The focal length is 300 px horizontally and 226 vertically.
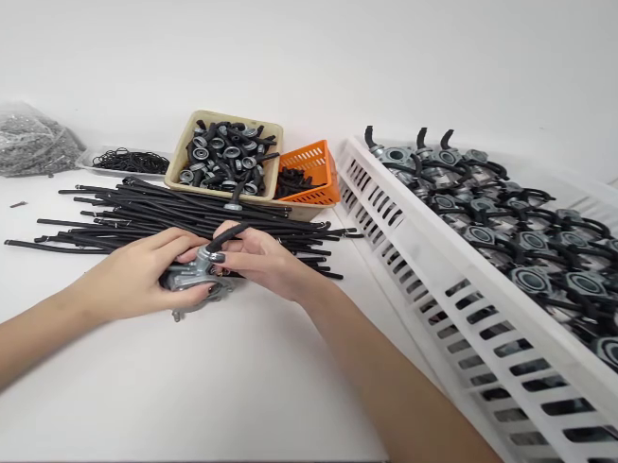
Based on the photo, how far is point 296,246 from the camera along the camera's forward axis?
0.405 metres

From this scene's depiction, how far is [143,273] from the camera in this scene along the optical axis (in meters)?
0.236

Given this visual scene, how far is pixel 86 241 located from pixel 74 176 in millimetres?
192

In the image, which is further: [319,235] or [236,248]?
[319,235]

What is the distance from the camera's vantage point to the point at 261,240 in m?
0.296

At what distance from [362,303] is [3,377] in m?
0.355

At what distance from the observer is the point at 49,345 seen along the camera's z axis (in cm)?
20.3

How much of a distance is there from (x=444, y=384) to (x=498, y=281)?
147 millimetres

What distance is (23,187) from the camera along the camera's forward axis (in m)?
0.337

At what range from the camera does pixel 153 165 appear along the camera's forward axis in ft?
1.466

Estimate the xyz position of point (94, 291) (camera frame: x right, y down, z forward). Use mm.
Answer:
(-174, 68, 222)

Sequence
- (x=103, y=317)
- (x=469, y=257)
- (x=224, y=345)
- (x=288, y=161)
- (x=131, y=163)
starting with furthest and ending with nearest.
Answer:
(x=288, y=161)
(x=131, y=163)
(x=469, y=257)
(x=224, y=345)
(x=103, y=317)

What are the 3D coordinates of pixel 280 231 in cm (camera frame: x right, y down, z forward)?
(-3.8, 0.0, 39.7)

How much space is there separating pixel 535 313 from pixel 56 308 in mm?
357

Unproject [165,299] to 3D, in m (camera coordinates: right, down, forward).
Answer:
(-0.118, 0.076, 0.240)

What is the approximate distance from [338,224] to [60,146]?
472 millimetres

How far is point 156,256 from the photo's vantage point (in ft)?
0.801

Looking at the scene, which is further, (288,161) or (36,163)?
(288,161)

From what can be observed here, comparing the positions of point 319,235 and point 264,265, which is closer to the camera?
point 264,265

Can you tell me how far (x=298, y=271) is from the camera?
28.7 cm

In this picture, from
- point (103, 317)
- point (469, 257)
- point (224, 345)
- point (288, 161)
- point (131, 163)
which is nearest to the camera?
point (103, 317)

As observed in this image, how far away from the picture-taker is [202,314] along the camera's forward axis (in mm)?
303

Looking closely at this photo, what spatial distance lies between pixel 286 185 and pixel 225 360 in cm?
32.2
